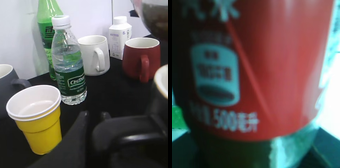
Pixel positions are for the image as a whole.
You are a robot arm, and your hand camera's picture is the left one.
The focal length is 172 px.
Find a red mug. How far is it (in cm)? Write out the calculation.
Pixel: (141, 56)
Opposite edges: (122, 60), (160, 60)
Span in the image = 160 - 122 = 38 px
Actual span: about 8.5 cm
Distance from the camera = focal length * actual span / span in the image = 172 * 8.5 / 38 = 38.5 cm
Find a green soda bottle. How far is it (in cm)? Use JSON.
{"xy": [46, 28], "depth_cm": 37.0}
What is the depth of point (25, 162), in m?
0.241
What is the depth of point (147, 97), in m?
0.348
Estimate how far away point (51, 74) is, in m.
0.441
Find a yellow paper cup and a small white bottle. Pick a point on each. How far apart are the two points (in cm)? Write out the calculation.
Yellow paper cup: at (36, 119), depth: about 21.2 cm
Small white bottle: at (120, 35), depth: about 50.8 cm
Difference in the image plane: about 23.5 cm
Depth difference = 50.8 - 21.2 = 29.6 cm
Total distance = sqrt(difference in the image plane^2 + depth difference^2) = sqrt(23.5^2 + 29.6^2) = 37.8 cm
